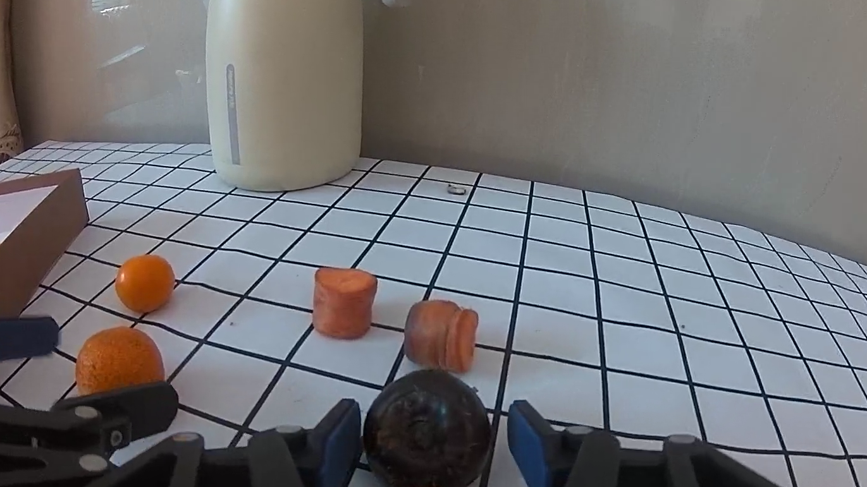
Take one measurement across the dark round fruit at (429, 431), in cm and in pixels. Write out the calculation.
Real size ~ 3.8 cm
Opposite edges: (363, 431), (490, 431)
Size in pixels = 490 - 363 = 127 px
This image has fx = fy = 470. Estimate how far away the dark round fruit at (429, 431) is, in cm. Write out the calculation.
Distance from the camera = focal length * real size / size in pixels = 470 * 3.8 / 127 = 14.1 cm
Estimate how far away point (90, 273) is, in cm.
25.0
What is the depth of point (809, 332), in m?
0.25
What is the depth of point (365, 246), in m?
0.30
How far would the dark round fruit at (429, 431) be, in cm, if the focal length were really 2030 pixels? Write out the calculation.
Distance from the camera = focal length * real size / size in pixels = 2030 * 3.8 / 127 = 60.7 cm
